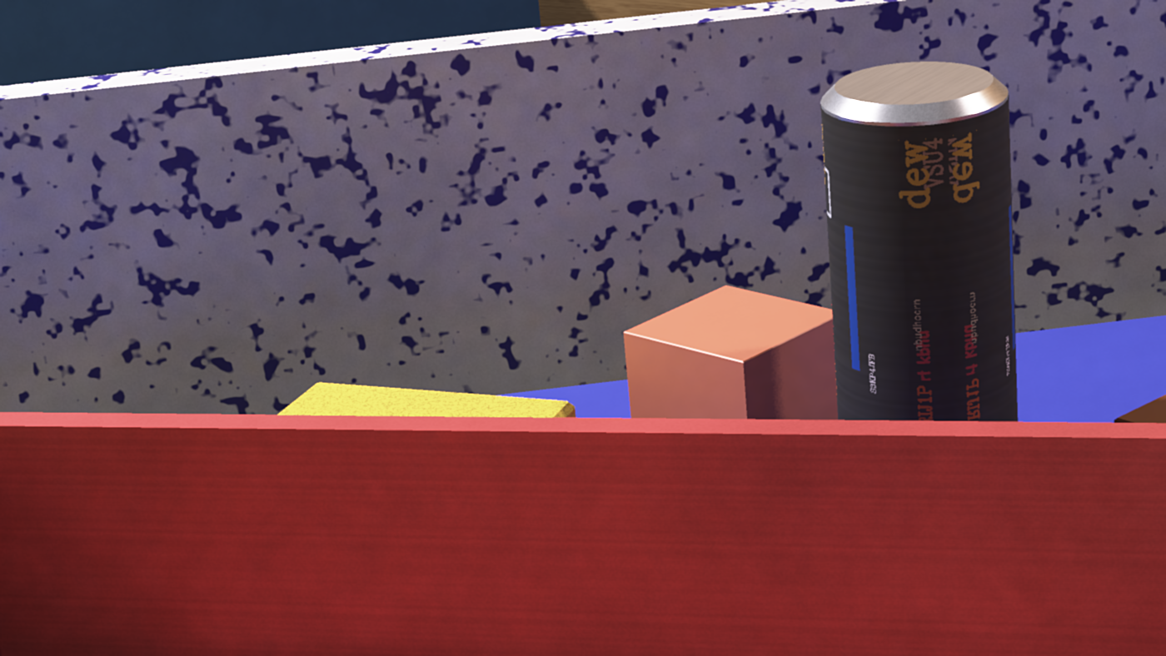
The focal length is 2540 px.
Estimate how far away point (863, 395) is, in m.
0.738
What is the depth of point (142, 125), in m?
0.926
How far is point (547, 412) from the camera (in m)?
0.797
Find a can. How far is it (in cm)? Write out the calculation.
Pixel: (921, 243)
Opposite edges: (828, 245), (1012, 240)
Size in pixels = sqrt((1012 - 828)**2 + (245 - 240)**2) = 184 px
True size ~ 5.2 cm
Distance = focal length * true size / size in pixels = 2540 * 5.2 / 184 = 71.8 cm
